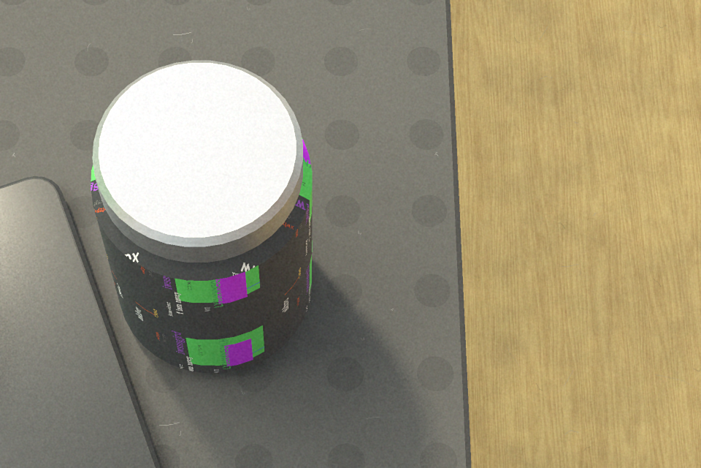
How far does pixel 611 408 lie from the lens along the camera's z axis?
1.503 meters

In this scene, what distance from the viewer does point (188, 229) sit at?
18.58 inches

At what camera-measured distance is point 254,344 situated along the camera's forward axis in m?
0.544

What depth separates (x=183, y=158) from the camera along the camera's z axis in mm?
481

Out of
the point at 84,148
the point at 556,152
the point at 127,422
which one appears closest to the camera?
the point at 127,422

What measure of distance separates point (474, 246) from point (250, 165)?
1096 mm

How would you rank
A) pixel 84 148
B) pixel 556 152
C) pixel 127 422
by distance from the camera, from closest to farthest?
pixel 127 422 → pixel 84 148 → pixel 556 152

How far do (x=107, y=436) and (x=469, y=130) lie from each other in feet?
3.617

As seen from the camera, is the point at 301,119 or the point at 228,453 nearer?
the point at 228,453

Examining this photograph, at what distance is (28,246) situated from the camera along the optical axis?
57.4 centimetres

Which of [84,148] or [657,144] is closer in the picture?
[84,148]

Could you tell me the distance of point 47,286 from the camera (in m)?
0.567

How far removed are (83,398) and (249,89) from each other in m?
0.127

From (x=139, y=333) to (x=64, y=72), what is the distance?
11.4 cm

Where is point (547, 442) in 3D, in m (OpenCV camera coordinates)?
(0.175, 0.185, 1.488)

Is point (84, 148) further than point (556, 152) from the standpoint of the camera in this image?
No

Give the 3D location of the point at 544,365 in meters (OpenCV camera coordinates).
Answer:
(0.176, 0.119, 1.519)

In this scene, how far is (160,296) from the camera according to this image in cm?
50.4

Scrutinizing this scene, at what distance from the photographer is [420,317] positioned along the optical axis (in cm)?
57.5

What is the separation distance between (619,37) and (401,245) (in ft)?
3.695

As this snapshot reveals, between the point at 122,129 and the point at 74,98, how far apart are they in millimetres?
129

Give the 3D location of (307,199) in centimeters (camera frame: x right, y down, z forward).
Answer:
(-1.3, -1.0, 49.8)

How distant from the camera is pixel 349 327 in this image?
1.878ft
